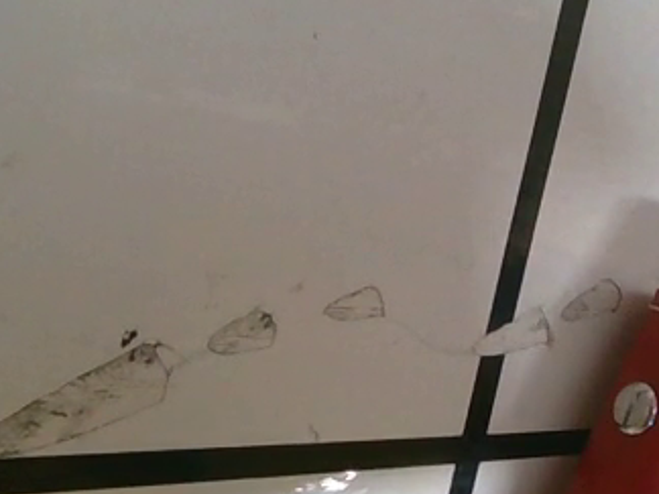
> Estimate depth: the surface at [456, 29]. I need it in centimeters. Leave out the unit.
9
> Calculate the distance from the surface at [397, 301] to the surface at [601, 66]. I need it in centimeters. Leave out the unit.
4
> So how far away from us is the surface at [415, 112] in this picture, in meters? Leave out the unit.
0.09
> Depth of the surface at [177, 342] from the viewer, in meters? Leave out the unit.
0.08
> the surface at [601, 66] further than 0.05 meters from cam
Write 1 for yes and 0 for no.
1
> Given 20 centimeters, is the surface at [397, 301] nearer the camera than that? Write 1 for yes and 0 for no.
1
